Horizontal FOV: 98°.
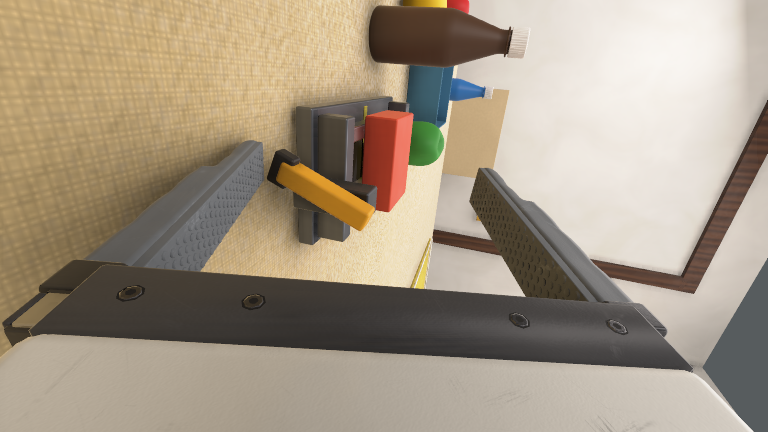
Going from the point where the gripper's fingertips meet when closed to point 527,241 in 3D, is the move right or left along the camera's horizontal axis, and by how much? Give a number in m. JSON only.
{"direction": "right", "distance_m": 0.068}

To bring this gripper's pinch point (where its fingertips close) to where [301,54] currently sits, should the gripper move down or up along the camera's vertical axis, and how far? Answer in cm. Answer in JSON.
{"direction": "up", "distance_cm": 8.9}

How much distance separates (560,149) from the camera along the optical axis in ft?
7.193

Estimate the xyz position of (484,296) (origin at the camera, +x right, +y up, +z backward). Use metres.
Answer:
(0.025, -0.020, -0.082)

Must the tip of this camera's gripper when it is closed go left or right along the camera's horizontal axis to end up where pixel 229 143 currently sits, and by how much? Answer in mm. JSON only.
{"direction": "left", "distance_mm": 78}

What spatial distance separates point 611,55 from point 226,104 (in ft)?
7.916

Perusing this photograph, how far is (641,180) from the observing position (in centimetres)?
212.4

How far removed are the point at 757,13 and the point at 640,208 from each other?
1.114m

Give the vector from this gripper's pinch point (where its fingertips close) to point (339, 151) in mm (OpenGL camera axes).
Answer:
(-26, 22, -43)

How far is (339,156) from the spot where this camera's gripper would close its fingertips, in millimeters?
54

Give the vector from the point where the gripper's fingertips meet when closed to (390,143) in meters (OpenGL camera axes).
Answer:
(0.013, 0.040, -0.100)

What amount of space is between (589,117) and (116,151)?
96.83 inches

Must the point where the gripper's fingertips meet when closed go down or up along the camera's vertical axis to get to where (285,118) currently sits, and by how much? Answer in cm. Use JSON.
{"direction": "up", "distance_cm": 4.2}

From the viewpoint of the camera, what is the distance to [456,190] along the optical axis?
2.484m

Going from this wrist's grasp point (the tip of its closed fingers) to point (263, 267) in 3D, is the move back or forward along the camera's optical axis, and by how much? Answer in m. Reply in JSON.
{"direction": "forward", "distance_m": 0.036}

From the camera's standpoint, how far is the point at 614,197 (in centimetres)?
220.2

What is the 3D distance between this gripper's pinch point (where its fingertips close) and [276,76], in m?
0.089

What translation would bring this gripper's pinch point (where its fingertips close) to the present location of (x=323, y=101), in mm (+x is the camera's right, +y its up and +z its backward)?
(-44, 71, -78)

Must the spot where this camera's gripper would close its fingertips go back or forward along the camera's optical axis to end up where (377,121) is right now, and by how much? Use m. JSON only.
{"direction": "forward", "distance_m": 0.096}

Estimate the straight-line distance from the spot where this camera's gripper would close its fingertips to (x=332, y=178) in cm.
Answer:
6.2
